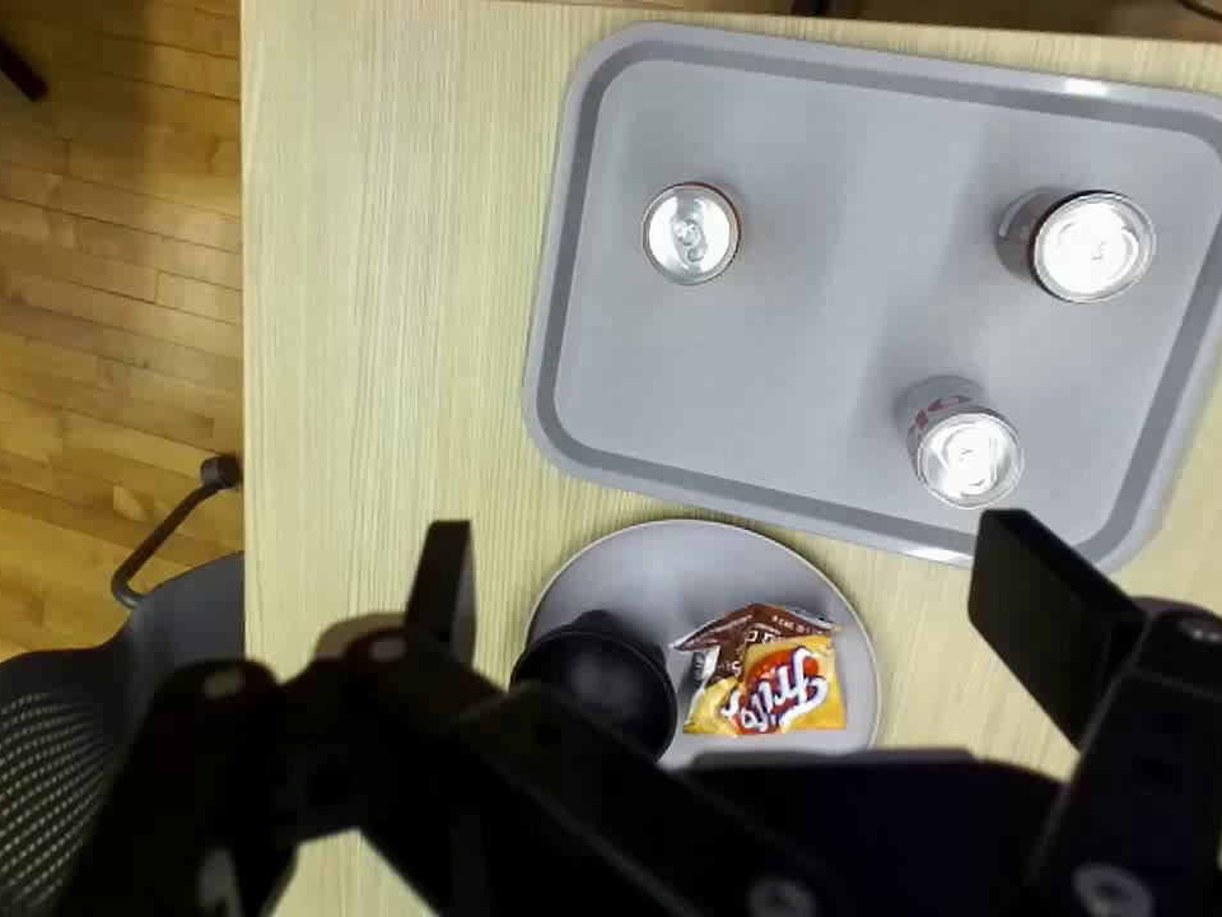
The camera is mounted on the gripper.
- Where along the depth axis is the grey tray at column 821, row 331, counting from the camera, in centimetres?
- It's about 61.2 cm away.
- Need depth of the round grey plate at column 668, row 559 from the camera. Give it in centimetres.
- About 68.2 cm.
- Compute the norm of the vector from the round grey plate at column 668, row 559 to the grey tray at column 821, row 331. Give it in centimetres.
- That's roughly 19.6 cm.
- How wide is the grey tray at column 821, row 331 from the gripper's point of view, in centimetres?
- Approximately 41.3 cm.
